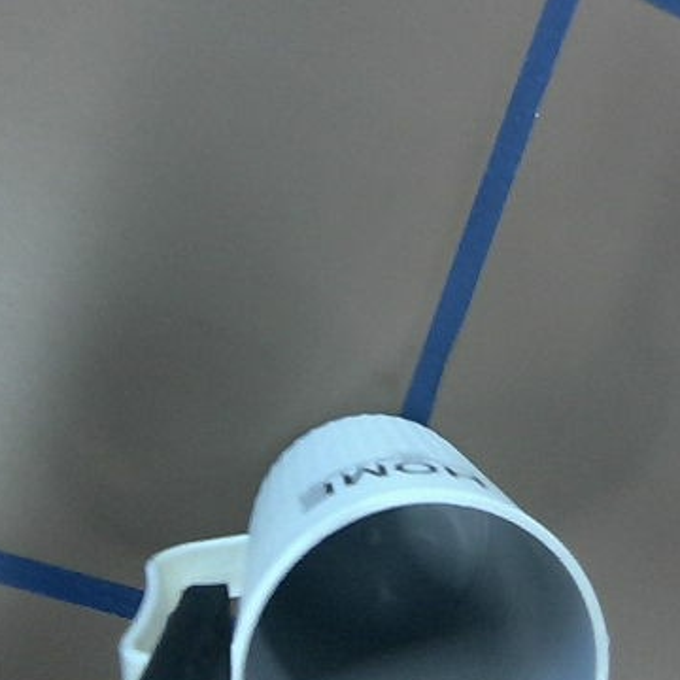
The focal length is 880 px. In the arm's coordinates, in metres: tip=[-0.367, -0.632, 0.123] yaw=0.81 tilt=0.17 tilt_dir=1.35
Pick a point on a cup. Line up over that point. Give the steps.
Cup: at (416, 620)
Spot straight below the gripper: (369, 470)
Error right in the picture ≈ 0.014 m
Error up in the picture ≈ -0.050 m
Picture right, in the arm's axes = (cos(yaw), sin(yaw)) = (cos(0.81), sin(0.81)) = (0.689, 0.724)
Picture up, in the arm's axes = (-sin(yaw), cos(yaw)) = (-0.724, 0.689)
Move = error right · picture right + error up · picture up = 0.014 · (0.689, 0.724) + (-0.050) · (-0.724, 0.689) = (0.046, -0.024) m
Target = tip + move = (-0.367, -0.632) + (0.046, -0.024) = (-0.321, -0.656) m
Length of the move = √(0.046² + (-0.024)²) = 0.052 m
Already lined up (within 0.02 m)? 0.052 ≥ 0.02, so no
